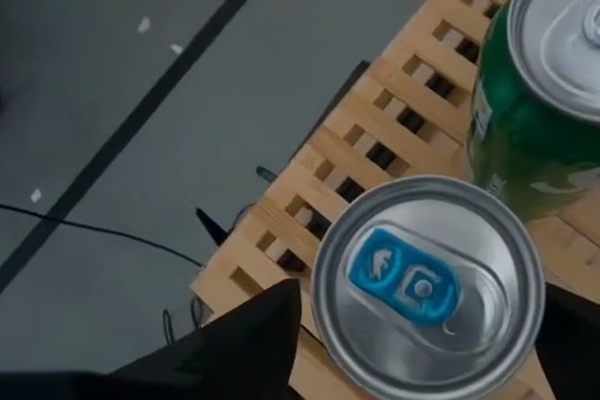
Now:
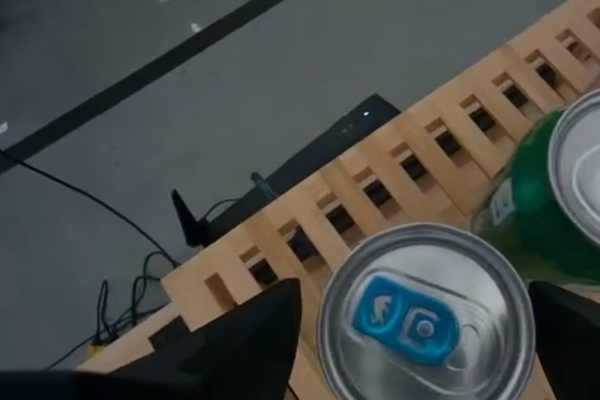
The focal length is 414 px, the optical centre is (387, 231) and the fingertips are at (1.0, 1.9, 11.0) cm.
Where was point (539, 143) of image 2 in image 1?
[499, 33]
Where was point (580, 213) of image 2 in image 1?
[558, 92]
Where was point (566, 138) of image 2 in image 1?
[526, 18]
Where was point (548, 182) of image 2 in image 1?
[518, 70]
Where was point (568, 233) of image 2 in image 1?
[551, 117]
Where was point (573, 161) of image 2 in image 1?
[538, 39]
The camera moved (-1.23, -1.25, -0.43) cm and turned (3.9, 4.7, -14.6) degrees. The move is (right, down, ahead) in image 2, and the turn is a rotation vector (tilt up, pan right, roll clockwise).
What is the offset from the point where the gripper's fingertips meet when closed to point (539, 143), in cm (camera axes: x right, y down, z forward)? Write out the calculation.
Same point in image 1: (499, 33)
Lens distortion: small
Without the rotation = (499, 33) rotated by (-3.9, -4.7, 14.6) degrees = (501, 99)
Disparity in y = 99 - 143 = -44 px
Pixels from centre = 99 - 231 = -132 px
Depth = (focal length * move down - pixels from centre * move ahead) / disparity = (414 * (-1.25) - (-132) * (-0.43)) / (-44) = (-517.5 - 56.76) / (-44) = -574.26 / (-44) = 13.1 cm
Right of the camera = (x - centre x) * depth / focal length = (539 - 387) * 13.1 / 414 = 4.8 cm
Down from the camera = (y - centre y) * depth / focal length = (143 - 231) * 13.1 / 414 = -2.8 cm
From the fingertips = (right, down, depth) - fingertips = (4.8, -2.8, 13.1) - (1.0, 1.9, 11.0) = (3.8, -4.7, 2.1) cm
Between the fingers? no
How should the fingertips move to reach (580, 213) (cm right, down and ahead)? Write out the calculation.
Same point in image 1: (558, 92)
Lens distortion: small
Without the rotation = (558, 92) rotated by (-3.9, -4.7, 14.6) degrees = (542, 167)
Disparity in y = 167 - 213 = -46 px
Pixels from centre = 167 - 231 = -64 px
Depth = (focal length * move down - pixels from centre * move ahead) / disparity = (414 * (-1.25) - (-64) * (-0.43)) / (-46) = (-517.5 - 27.52) / (-46) = -545.02 / (-46) = 11.8 cm
Right of the camera = (x - centre x) * depth / focal length = (580 - 387) * 11.8 / 414 = 5.5 cm
Down from the camera = (y - centre y) * depth / focal length = (213 - 231) * 11.8 / 414 = -0.5 cm
From the fingertips = (right, down, depth) - fingertips = (5.5, -0.5, 11.8) - (1.0, 1.9, 11.0) = (4.5, -2.4, 0.8) cm
Between the fingers? no
